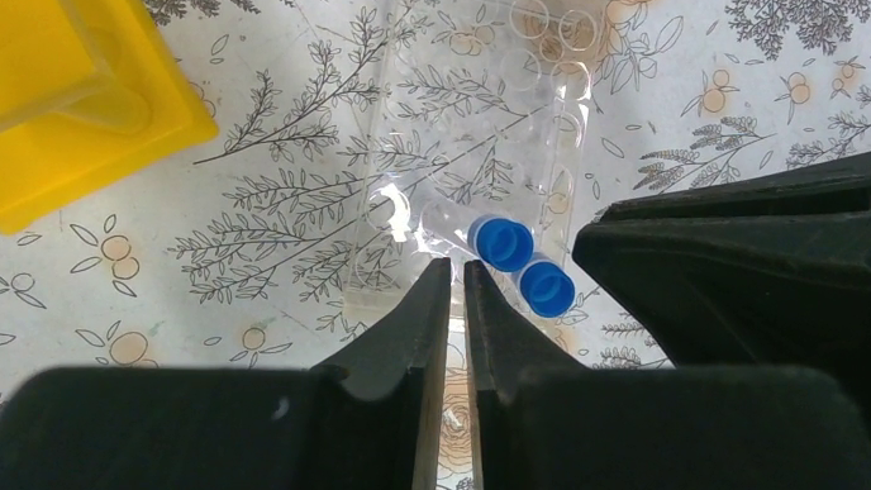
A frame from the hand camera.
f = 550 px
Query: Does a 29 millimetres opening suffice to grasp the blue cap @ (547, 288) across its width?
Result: Yes
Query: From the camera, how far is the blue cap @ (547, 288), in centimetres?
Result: Estimated at 14.0 centimetres.
